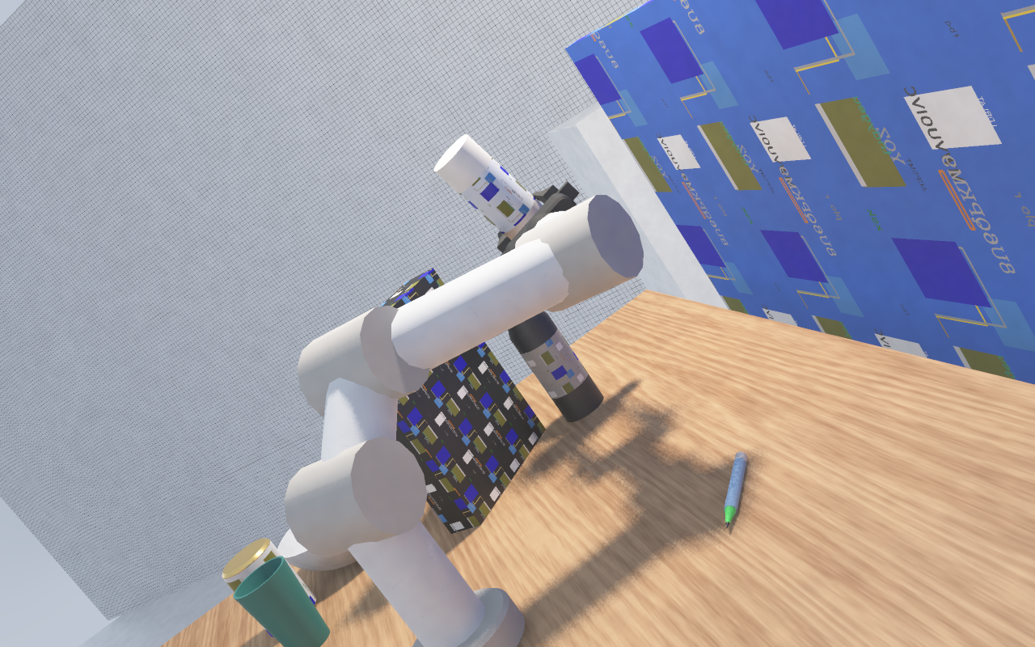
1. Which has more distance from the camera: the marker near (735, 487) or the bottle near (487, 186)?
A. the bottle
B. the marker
A
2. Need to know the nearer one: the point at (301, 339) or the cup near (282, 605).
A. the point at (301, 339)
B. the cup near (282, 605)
B
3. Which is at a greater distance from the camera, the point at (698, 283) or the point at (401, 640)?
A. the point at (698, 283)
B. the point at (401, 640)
A
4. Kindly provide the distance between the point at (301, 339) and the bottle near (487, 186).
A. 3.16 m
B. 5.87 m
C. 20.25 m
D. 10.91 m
A
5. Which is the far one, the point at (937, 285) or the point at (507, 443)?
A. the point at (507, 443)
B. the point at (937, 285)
A
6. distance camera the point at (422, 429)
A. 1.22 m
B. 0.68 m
A
